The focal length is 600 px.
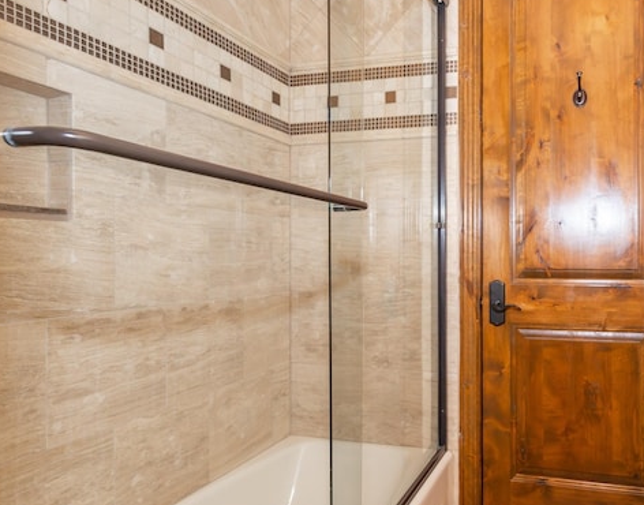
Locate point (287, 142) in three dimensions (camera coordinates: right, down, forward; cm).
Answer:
(-12, -37, 206)

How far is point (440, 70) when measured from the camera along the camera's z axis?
2.31m

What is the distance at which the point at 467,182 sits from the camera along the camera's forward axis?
7.46 ft

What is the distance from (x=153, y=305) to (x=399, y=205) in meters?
0.84

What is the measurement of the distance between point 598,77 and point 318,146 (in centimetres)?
116

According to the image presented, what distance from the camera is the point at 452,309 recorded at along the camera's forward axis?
229cm

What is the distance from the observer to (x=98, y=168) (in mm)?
1407

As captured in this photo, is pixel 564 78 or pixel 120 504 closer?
pixel 120 504

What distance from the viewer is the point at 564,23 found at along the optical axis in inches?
86.4

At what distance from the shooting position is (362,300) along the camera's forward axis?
1655 millimetres

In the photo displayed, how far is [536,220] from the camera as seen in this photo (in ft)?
7.24

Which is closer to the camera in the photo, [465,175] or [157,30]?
[157,30]

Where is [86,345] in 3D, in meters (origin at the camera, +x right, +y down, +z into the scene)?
(-0.53, 0.21, 1.39)

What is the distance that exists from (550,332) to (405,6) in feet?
4.16

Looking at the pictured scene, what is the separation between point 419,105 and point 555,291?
0.84 metres

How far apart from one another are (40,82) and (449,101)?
1.52 m

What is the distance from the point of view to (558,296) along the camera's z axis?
2.17 meters

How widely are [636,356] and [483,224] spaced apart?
2.39 ft

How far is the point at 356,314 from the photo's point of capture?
162 cm

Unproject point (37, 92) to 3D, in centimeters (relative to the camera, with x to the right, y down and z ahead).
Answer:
(-56, -32, 124)
